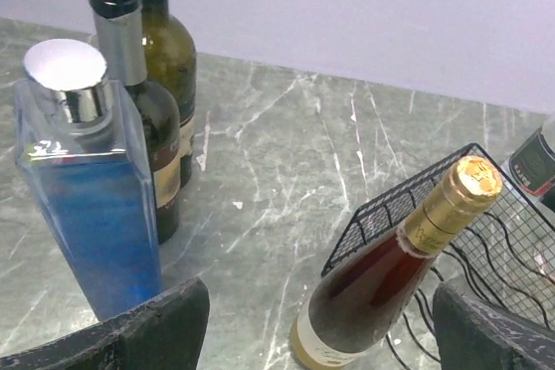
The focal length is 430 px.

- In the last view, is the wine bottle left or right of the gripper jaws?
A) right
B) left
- B
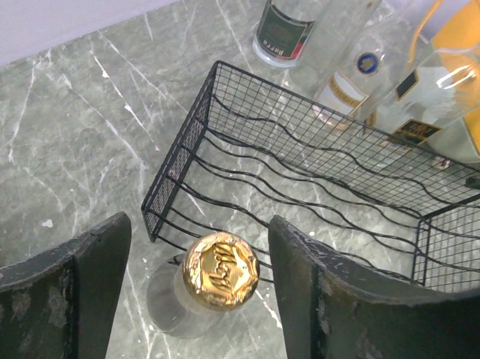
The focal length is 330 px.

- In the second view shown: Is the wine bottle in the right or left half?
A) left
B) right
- B
